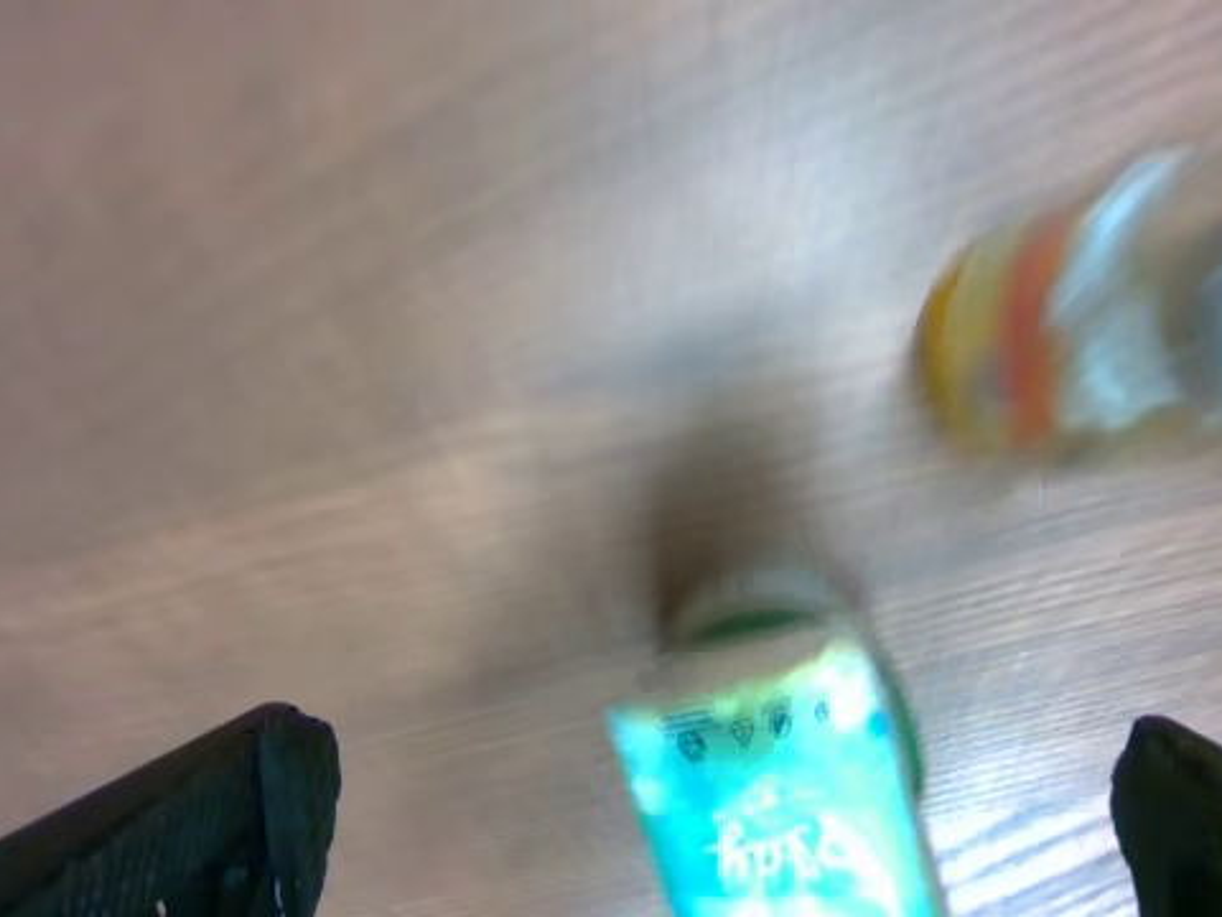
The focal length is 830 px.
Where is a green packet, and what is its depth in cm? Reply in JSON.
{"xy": [767, 750], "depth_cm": 16.3}
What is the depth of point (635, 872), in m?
0.282
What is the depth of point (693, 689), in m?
0.175
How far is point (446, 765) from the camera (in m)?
0.284
